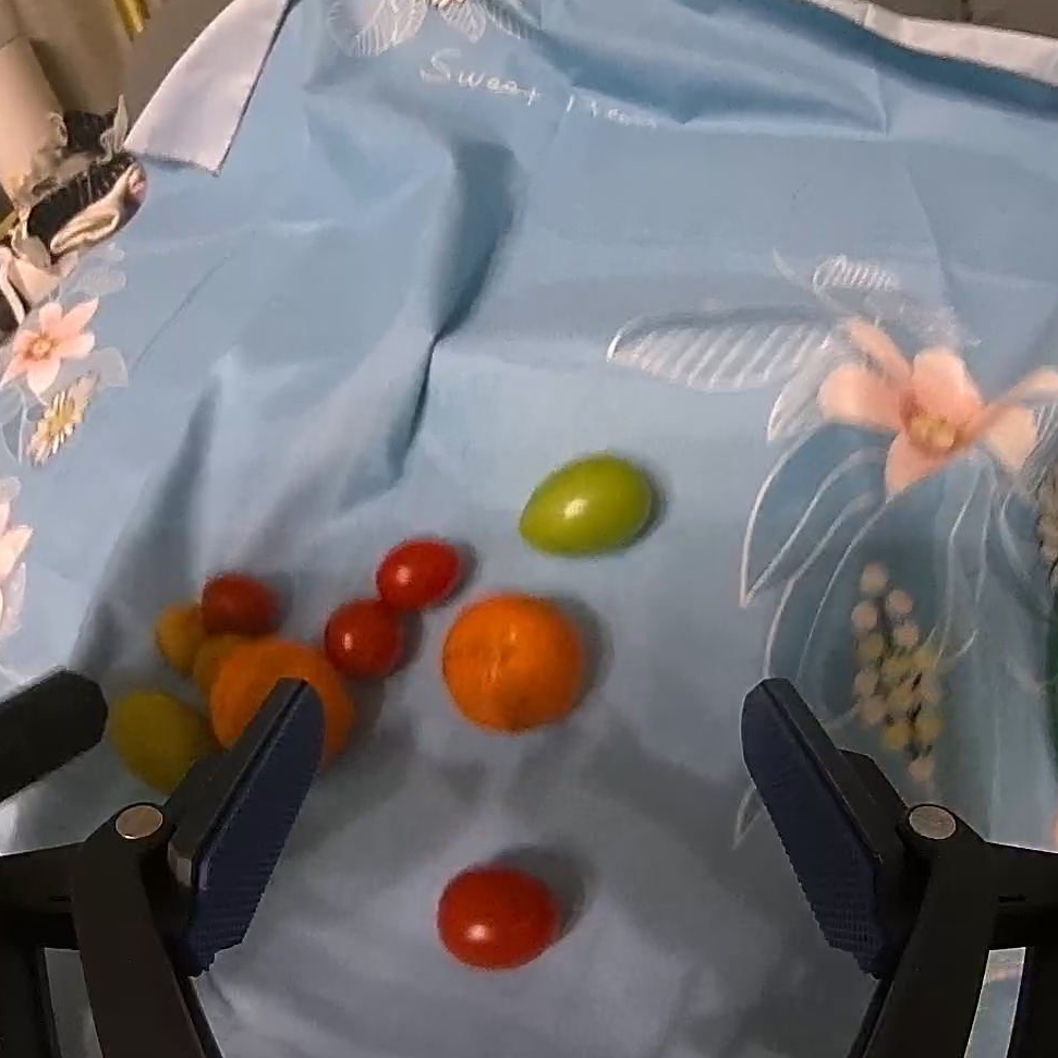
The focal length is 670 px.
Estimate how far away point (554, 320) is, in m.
0.275
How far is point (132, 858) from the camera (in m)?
0.060
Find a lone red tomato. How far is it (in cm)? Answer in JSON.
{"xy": [497, 916], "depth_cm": 14.5}
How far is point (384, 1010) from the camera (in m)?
0.148
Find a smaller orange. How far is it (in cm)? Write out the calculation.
Position in the image: (513, 660)
Opposite edges: (440, 671), (588, 655)
Span in pixels = √((588 − 440)² + (671 − 655)²) = 149 px
Physical span ≈ 4.2 cm
Distance = focal length × physical span ÷ span in pixels = 670 × 4.2 ÷ 149 = 18.9 cm
